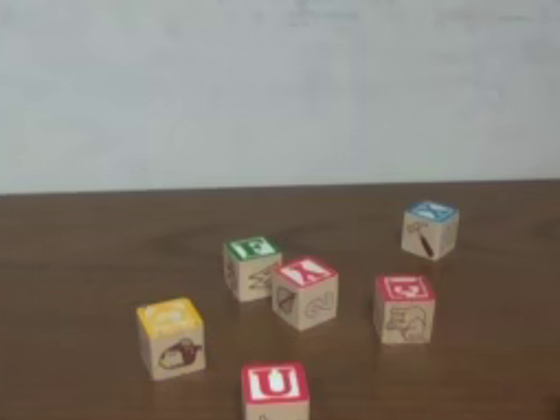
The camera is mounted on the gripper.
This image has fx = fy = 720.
Q: How wide is the yellow-faced cube at [172, 326], for grasping purposes in cm?
A: About 3.4 cm
Q: What depth does the camera see the yellow-faced cube at [172, 326] at in cm?
A: About 38.9 cm
